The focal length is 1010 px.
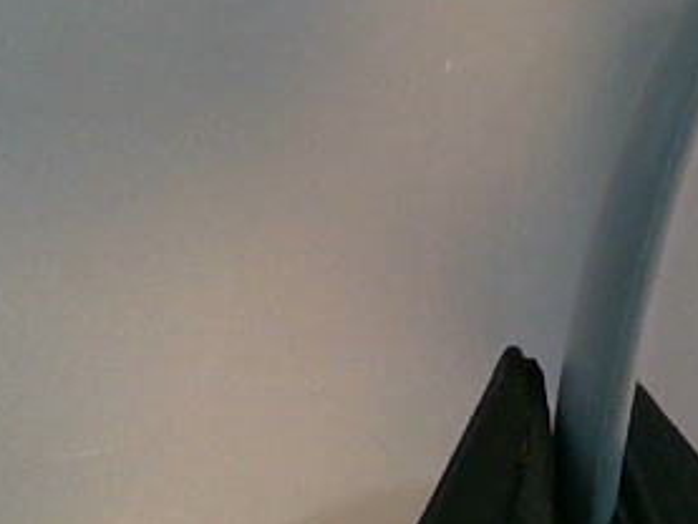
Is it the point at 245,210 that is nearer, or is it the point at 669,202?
the point at 669,202

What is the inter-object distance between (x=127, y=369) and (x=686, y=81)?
0.283 meters

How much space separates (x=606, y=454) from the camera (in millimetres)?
80

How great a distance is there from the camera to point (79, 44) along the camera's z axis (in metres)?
0.335

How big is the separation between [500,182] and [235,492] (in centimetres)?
16.0

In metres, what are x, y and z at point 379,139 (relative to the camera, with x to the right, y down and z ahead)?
(0.012, -0.047, 0.387)

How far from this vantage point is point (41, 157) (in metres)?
0.329

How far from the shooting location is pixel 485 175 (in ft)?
1.349

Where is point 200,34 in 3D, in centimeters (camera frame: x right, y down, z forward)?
(-5.2, -8.0, 35.5)

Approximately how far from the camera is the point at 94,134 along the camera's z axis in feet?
1.105

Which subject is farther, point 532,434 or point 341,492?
point 341,492

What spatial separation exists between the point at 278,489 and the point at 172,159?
4.73 inches

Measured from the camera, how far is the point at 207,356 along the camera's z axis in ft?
1.159

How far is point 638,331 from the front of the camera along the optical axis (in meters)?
0.081

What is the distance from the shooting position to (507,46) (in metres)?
0.418

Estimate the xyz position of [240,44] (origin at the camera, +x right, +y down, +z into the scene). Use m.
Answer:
(-0.038, -0.079, 0.362)

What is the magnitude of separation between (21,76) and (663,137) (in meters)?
0.281

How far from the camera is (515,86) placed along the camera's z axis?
0.420 metres

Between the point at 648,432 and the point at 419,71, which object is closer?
the point at 648,432

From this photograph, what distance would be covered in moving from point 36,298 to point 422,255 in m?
0.143

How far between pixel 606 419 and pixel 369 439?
30.4 cm
